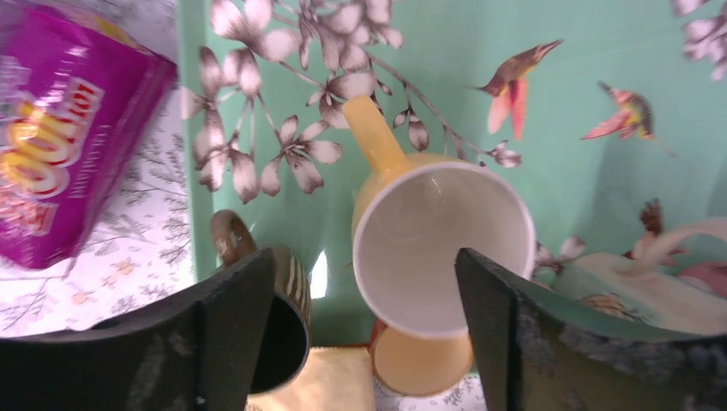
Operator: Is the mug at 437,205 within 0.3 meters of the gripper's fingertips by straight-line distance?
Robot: yep
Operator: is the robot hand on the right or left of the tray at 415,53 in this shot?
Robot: left
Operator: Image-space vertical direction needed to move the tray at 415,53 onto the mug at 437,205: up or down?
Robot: down
